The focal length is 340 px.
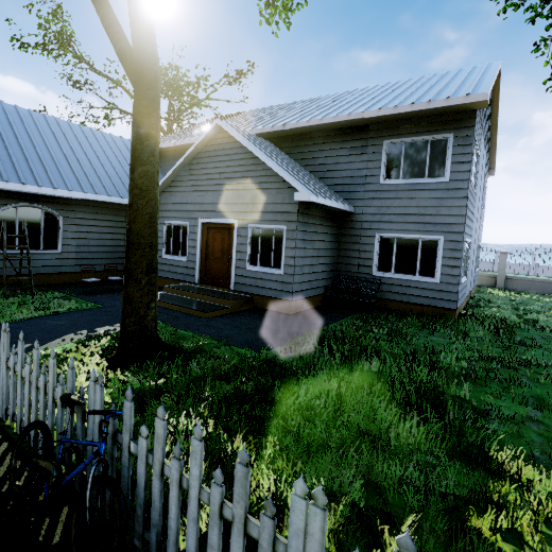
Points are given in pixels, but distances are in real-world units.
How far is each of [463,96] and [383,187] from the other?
3177 millimetres

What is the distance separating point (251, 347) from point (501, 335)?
6557 mm

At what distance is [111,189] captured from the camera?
1300 cm

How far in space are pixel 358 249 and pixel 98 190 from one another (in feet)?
32.2

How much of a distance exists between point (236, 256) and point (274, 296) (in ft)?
6.10

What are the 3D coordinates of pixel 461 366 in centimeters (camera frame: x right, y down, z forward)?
(342, 166, 656)

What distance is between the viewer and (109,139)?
15382mm

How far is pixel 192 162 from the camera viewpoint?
37.9 feet

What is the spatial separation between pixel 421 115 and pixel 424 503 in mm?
10284

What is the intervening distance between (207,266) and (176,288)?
4.13 ft

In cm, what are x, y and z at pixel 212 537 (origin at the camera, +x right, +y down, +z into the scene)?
(-39, 160, 218)

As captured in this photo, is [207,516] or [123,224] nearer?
[207,516]

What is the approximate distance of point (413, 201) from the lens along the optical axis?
10.6 metres

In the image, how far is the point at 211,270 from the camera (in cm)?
1140

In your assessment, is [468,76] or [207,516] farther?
[468,76]

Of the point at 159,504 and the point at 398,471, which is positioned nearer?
the point at 159,504

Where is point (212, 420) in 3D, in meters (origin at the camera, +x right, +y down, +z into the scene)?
(-0.72, 1.62, 3.91)

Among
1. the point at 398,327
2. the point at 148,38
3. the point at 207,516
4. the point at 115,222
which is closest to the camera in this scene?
the point at 207,516

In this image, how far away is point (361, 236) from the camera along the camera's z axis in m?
11.6

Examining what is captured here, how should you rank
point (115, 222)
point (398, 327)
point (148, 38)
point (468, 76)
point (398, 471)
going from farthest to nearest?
1. point (115, 222)
2. point (468, 76)
3. point (398, 327)
4. point (148, 38)
5. point (398, 471)

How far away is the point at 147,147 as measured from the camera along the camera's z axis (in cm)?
548

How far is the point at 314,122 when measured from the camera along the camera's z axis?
1153cm

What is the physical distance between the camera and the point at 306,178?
10423 mm
